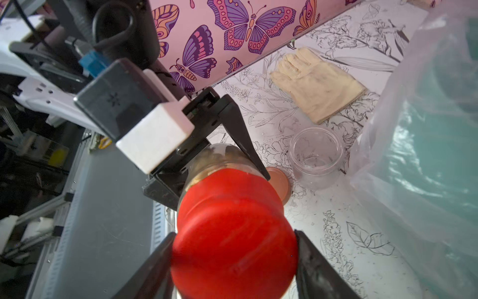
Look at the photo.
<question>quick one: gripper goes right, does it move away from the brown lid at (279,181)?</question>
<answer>nope</answer>
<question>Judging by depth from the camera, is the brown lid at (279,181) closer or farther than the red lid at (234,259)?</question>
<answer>farther</answer>
